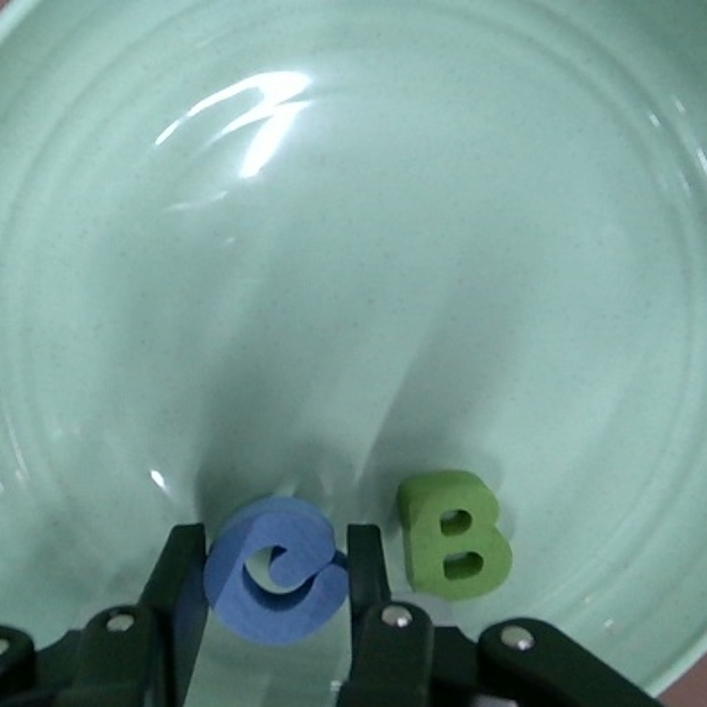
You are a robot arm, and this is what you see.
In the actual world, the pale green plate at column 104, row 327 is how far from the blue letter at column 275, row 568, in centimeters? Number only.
6.5
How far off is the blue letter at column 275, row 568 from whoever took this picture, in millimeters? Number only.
150
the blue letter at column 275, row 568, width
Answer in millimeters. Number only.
30
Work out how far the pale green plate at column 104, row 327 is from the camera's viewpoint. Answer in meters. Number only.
0.155
